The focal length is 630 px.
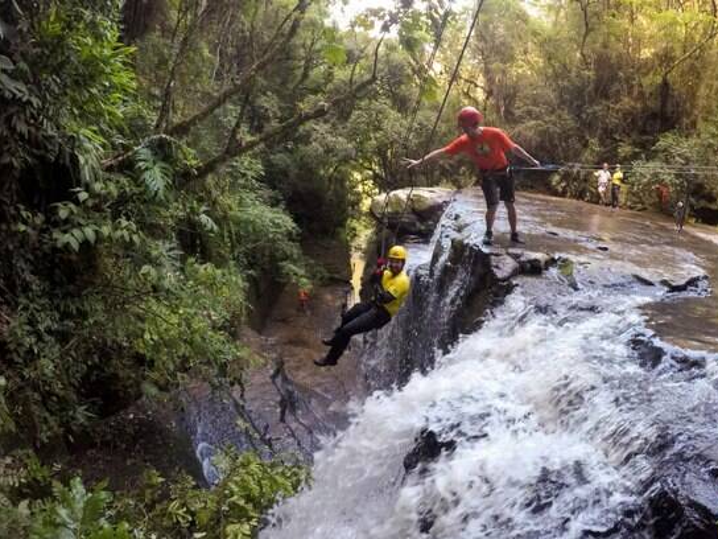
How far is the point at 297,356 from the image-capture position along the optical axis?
12.6 metres

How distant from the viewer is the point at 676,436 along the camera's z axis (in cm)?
415

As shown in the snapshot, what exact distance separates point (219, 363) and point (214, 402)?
185 cm

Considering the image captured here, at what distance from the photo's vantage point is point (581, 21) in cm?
1891

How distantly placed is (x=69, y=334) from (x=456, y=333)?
5008 mm

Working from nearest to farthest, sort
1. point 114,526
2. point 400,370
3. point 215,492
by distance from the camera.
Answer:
point 114,526, point 215,492, point 400,370

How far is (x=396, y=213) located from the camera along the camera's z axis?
55.0 ft

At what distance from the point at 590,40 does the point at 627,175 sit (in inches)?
189

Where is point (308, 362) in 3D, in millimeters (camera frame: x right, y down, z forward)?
(-984, 1812, 12396)

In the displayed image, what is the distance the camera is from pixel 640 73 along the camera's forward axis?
1783 centimetres

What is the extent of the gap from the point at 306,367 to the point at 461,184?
39.1ft

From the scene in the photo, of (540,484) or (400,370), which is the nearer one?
(540,484)

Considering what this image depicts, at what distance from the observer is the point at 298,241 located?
19.0 metres

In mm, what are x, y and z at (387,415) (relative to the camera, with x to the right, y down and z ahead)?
(369, 1886, 8187)

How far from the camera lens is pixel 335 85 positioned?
17.3m

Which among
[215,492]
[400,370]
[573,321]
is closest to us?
[215,492]

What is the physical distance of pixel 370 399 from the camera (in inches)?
431

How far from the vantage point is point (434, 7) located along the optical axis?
4835 mm

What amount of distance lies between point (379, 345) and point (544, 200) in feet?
20.4

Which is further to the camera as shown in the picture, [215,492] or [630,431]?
[215,492]

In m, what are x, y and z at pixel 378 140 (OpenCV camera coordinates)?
(0.54, -3.57, 17.60)

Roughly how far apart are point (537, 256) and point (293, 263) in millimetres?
8416

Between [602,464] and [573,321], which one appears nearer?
[602,464]
